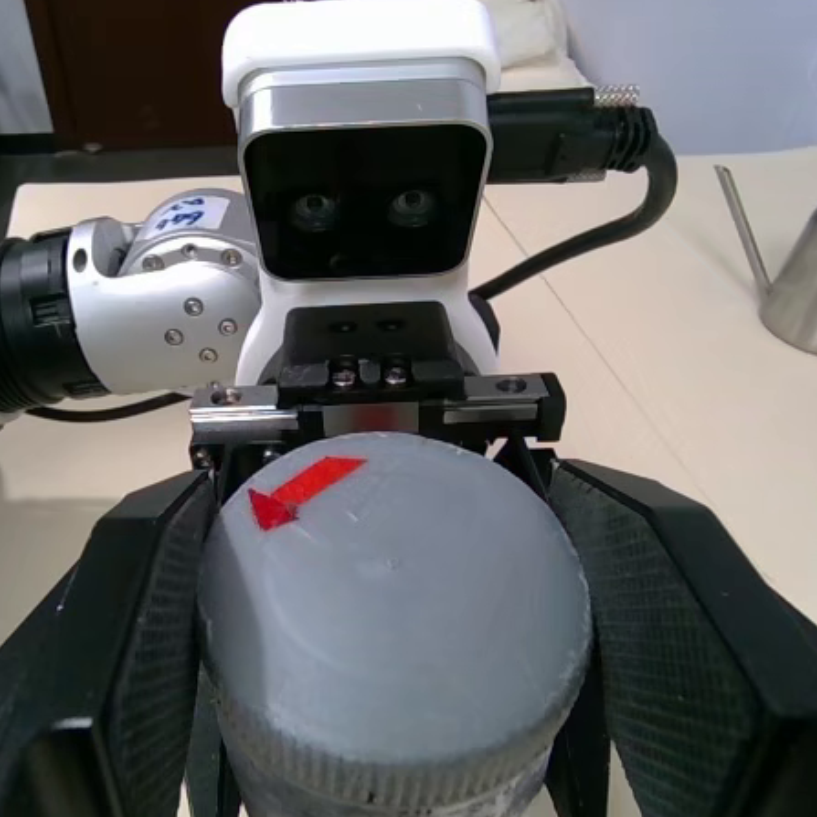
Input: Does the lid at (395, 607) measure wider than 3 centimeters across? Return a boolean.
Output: true
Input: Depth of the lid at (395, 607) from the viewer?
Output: 8.0 centimeters
